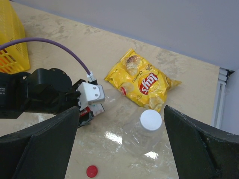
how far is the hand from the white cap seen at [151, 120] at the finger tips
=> About 0.126 metres.
